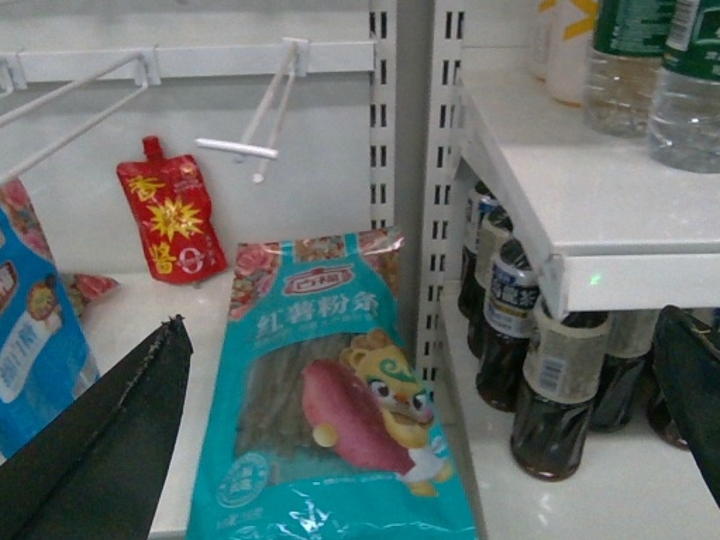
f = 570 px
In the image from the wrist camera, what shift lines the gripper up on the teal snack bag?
Left: 3.8 centimetres / down: 28.7 centimetres.
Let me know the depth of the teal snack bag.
44.1 centimetres.
